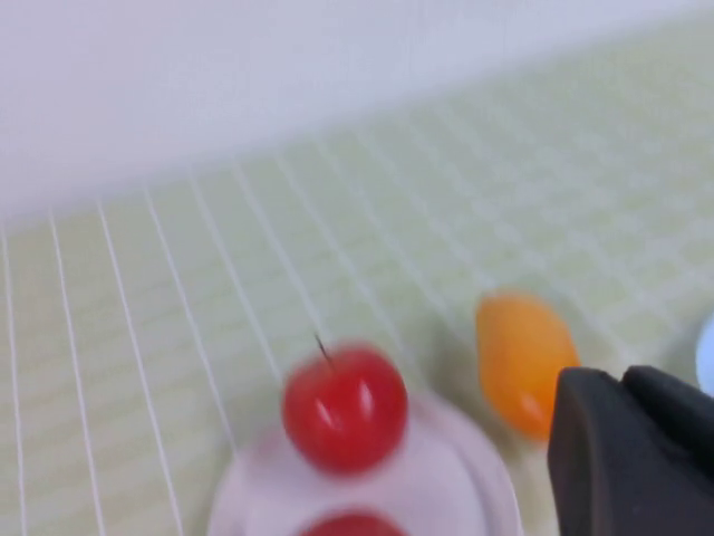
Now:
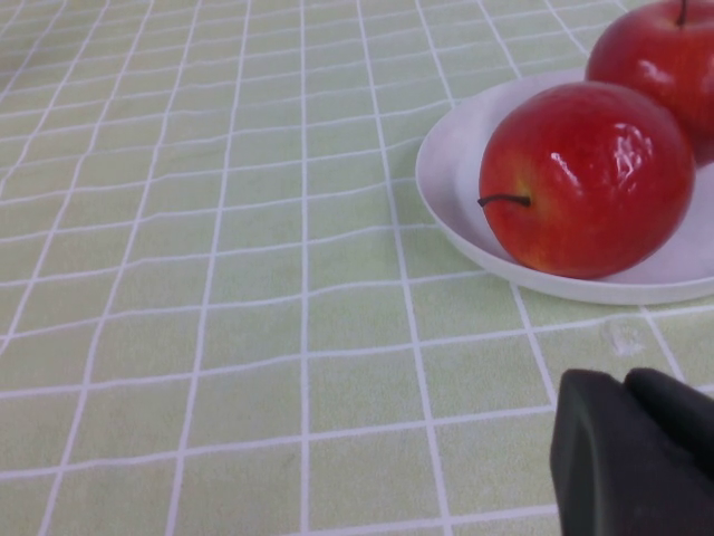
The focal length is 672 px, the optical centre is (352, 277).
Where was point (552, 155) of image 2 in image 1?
out of view
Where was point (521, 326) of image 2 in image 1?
out of view
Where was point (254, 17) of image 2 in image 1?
[20, 324]
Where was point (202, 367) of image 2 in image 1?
out of view
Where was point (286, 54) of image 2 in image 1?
[61, 379]
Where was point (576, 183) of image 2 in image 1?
out of view
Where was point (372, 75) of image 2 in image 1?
[151, 400]
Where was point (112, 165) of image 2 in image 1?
out of view
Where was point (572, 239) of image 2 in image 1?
out of view
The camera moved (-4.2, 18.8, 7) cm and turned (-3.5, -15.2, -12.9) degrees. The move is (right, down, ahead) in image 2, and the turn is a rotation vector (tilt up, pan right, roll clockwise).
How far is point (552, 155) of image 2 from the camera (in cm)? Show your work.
In image 1: out of view, so can't triangulate
Estimated depth ≈ 25.8 cm
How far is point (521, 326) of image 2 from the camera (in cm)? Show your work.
In image 1: out of view, so can't triangulate
Estimated depth ≈ 28.8 cm
